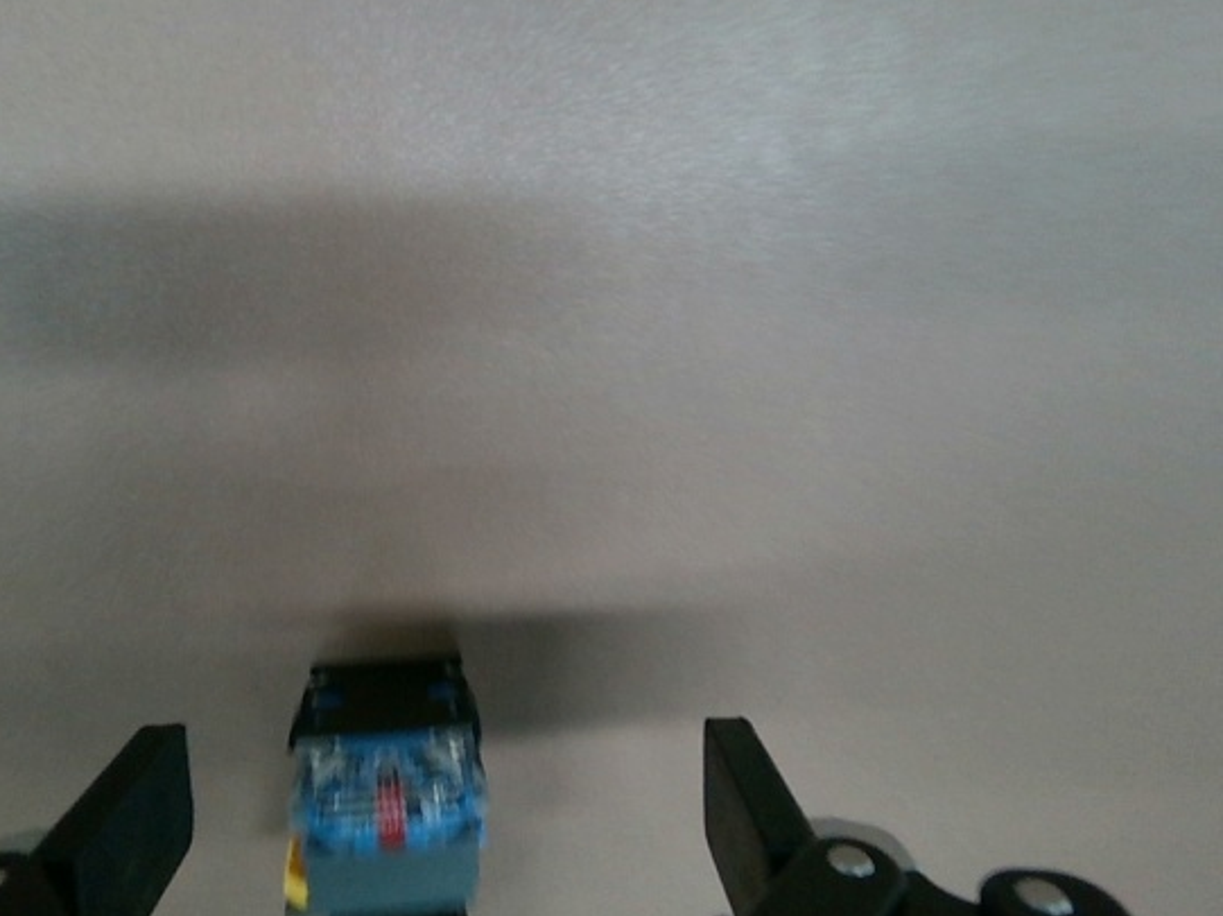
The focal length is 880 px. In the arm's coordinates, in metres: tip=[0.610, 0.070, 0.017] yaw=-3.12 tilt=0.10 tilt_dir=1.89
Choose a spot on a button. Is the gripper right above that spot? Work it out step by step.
Button: pixel (389, 808)
Where the gripper would land: (447, 735)
Gap right in the picture ≈ -0.010 m
Gap up in the picture ≈ -0.003 m
Picture right, in the arm's axes = (cos(yaw), sin(yaw)) = (cos(-3.12), sin(-3.12)) = (-1.000, -0.022)
Picture up, in the arm's axes = (-sin(yaw), cos(yaw)) = (0.022, -1.000)
Move = gap right × picture right + gap up × picture up = -0.010 × (-1.000, -0.022) + (-0.003) × (0.022, -1.000) = (0.010, 0.003) m
Goal = tip + move = (0.610, 0.070) + (0.010, 0.003) = (0.620, 0.073) m
Length of the move = √(0.010² + 0.003²) = 0.010 m
Lined up (within 0.02 m)? 0.010 < 0.02, so yes
